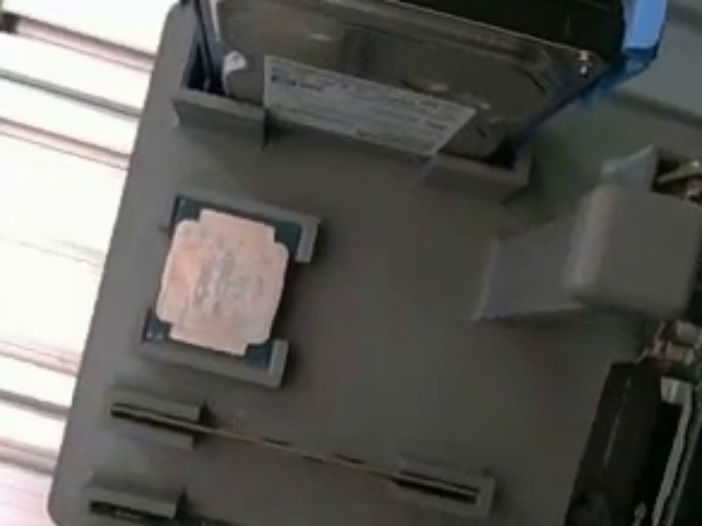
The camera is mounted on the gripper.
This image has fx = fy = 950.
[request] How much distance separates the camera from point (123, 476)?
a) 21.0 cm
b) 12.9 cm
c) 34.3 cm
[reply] c
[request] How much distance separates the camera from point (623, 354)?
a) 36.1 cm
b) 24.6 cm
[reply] a
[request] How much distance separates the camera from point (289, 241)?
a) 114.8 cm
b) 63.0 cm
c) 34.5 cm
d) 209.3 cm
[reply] c
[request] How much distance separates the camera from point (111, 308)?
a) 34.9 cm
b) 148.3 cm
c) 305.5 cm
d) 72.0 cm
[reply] a
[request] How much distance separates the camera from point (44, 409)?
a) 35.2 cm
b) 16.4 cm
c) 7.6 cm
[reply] a
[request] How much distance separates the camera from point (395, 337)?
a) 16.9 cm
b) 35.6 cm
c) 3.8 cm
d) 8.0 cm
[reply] b
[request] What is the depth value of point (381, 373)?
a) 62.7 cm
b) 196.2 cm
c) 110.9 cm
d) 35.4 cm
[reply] d
